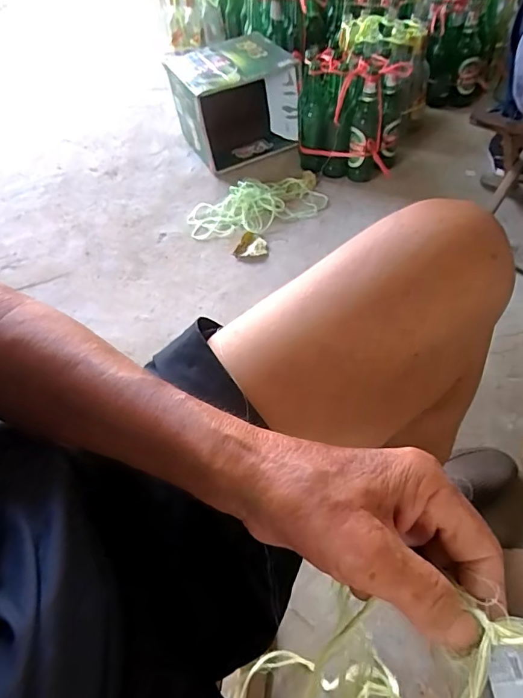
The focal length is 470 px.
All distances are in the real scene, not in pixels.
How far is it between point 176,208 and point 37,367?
1166 mm

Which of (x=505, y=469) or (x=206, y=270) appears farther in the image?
(x=206, y=270)

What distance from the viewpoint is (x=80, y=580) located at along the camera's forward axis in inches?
10.26

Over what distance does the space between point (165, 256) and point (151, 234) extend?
0.105 meters

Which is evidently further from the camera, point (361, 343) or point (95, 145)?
point (95, 145)

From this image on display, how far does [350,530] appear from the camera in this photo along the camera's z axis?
20.1 cm

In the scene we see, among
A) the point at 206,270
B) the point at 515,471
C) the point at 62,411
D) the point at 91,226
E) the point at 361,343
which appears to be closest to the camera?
the point at 62,411

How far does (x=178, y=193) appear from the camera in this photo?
4.622 ft

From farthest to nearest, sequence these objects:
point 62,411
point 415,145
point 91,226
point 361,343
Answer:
point 415,145
point 91,226
point 361,343
point 62,411

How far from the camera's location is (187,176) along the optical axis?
4.879ft

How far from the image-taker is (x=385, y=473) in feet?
0.731

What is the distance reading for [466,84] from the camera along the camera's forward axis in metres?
1.626

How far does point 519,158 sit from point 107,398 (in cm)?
113.0

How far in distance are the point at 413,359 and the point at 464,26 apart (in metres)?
1.655

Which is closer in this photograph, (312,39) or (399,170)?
(399,170)

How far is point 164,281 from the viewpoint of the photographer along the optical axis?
113.1 cm

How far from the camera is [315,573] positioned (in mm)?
661

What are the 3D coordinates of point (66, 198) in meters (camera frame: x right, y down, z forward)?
(-0.597, -0.462, 1.426)

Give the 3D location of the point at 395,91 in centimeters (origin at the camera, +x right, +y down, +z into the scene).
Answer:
(36.9, -71.0, 128.4)

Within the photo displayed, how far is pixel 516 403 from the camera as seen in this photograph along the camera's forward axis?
0.854 m

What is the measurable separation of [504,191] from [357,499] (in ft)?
3.953

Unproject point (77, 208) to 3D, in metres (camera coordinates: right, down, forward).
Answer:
(-0.553, -0.420, 1.398)

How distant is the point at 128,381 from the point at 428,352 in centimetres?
22.0
